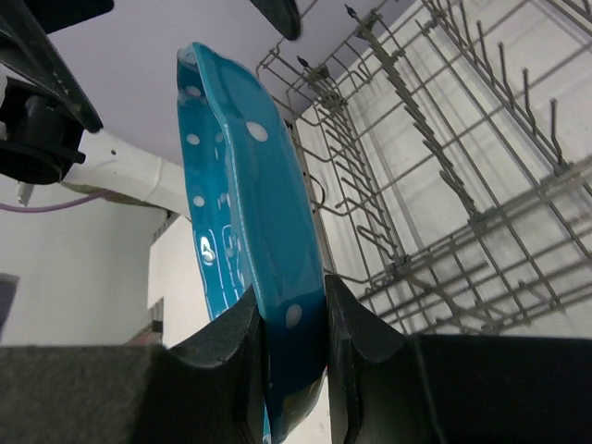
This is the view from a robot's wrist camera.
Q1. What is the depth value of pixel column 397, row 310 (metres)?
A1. ~0.448 m.

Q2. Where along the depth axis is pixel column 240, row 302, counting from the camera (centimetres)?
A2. ~10.9 cm.

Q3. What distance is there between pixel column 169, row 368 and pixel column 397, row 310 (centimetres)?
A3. ~43.8 cm.

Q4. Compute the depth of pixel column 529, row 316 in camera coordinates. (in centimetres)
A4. ~35.1 cm.

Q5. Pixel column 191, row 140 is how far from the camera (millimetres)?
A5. ~238 mm.

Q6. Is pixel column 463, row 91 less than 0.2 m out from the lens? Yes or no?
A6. No.

